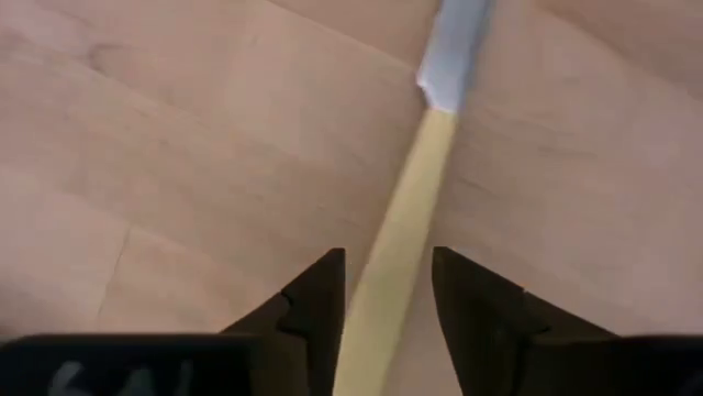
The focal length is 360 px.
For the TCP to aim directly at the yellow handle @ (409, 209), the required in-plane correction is 0.01 meters to the right and 0.01 meters up.
